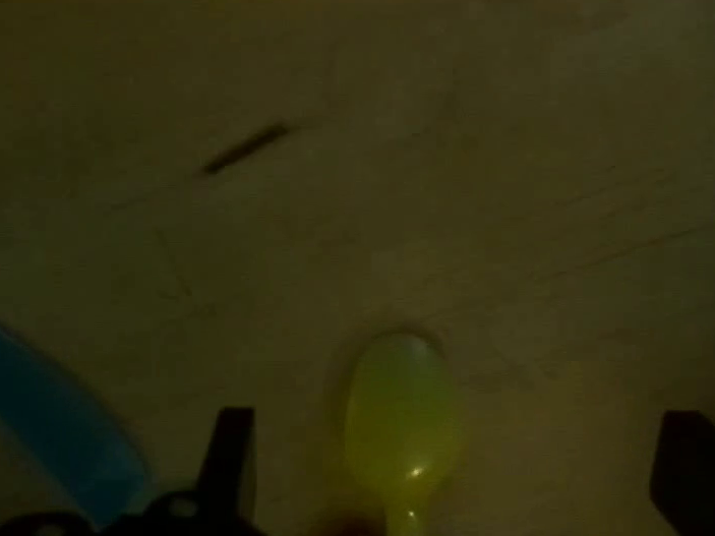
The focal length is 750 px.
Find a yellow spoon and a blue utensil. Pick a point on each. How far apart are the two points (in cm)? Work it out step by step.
Yellow spoon: pixel (403, 425), depth ≈ 20.2 cm
Blue utensil: pixel (26, 399), depth ≈ 19.1 cm
Offset across the image ≈ 9.8 cm
Depth offset = 20.2 - 19.1 = 1.1 cm
Straight-line distance = √(offset across the image² + depth offset²) = √(9.8² + 1.1²) = 9.9 cm
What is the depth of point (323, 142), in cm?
16.5
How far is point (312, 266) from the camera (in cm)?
18.0
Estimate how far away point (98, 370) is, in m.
0.189
